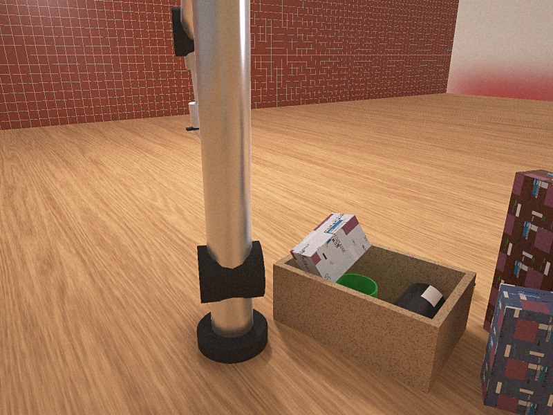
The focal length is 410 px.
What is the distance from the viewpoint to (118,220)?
1.260 m

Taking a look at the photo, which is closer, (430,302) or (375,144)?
(430,302)

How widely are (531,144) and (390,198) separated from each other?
4.664ft

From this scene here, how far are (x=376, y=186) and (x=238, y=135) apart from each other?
112.9cm

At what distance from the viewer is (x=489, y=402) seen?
1.948ft

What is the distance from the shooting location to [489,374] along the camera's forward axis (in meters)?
0.589

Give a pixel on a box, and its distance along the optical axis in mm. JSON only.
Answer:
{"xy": [332, 247], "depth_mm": 730}

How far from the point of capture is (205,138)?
0.559 metres

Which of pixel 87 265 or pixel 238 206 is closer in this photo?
pixel 238 206

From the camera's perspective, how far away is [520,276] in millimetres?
675

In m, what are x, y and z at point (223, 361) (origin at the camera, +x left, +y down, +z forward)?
(0.087, 0.252, 0.673)

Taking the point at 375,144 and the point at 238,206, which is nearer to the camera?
the point at 238,206

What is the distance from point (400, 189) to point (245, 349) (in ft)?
3.531

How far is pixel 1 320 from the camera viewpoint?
78.8 cm

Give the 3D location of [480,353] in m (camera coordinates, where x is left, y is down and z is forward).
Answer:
(-0.348, 0.250, 0.702)

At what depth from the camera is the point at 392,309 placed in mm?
618

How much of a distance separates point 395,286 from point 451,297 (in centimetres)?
17.5

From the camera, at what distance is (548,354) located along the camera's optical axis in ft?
1.773
